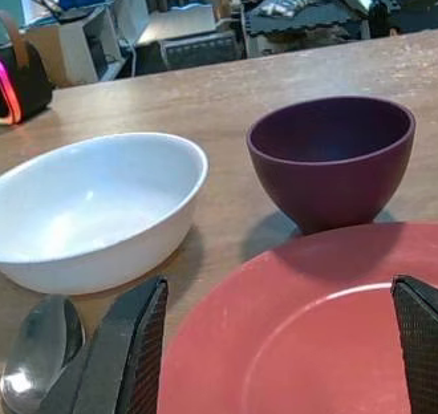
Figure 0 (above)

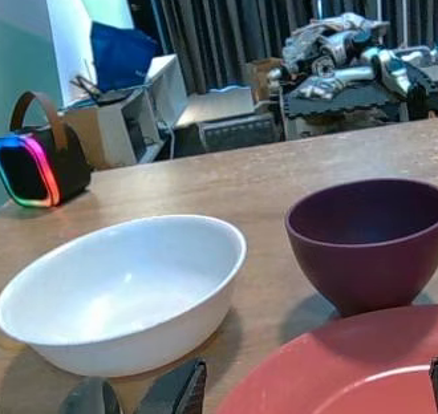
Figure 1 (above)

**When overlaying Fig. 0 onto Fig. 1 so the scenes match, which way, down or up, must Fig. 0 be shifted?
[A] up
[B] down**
B

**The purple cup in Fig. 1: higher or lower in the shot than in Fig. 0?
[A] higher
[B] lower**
B

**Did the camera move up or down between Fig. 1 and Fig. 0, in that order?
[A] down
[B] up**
A

